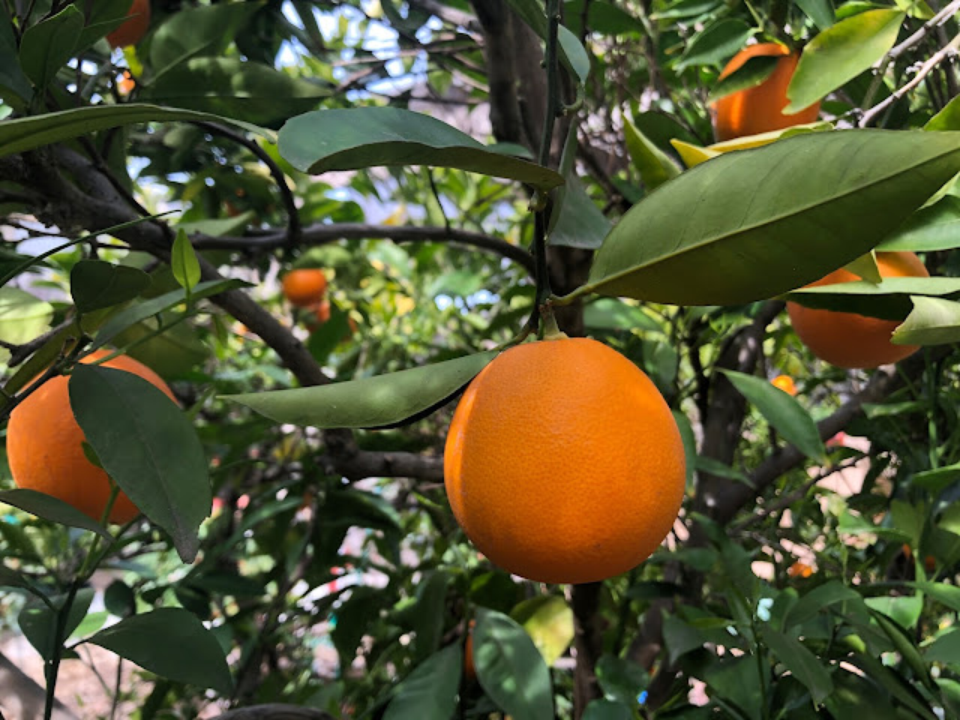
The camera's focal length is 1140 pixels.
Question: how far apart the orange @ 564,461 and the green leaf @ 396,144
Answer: About 117 mm.

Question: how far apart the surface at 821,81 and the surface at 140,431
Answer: About 334 mm.

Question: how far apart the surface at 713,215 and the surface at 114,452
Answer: About 212 mm.

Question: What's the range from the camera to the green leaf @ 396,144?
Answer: 314 mm, roughly.

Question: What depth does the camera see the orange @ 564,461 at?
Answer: It's about 366 mm away.

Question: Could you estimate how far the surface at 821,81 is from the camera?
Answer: Roughly 515 mm.

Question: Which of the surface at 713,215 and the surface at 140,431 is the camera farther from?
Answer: The surface at 140,431 is further.

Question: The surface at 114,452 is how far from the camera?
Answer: Somewhere near 384 mm.

